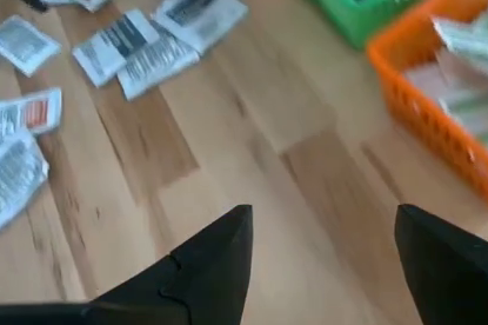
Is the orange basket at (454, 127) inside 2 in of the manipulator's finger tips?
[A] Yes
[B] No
B
